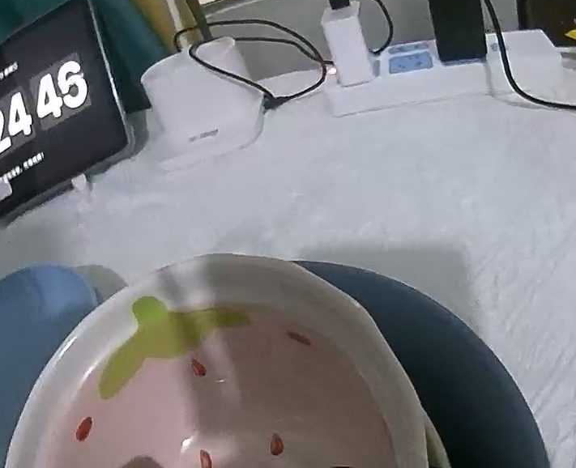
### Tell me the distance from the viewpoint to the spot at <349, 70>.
0.367 m.

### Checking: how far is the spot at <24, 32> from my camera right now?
0.432 m.

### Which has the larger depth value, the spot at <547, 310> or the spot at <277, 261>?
The spot at <547, 310>.

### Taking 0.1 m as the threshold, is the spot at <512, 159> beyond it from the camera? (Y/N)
Y.

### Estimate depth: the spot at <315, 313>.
0.112 m.

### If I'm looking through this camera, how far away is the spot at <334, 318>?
0.107 m.

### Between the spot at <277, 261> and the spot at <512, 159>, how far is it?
0.227 m.

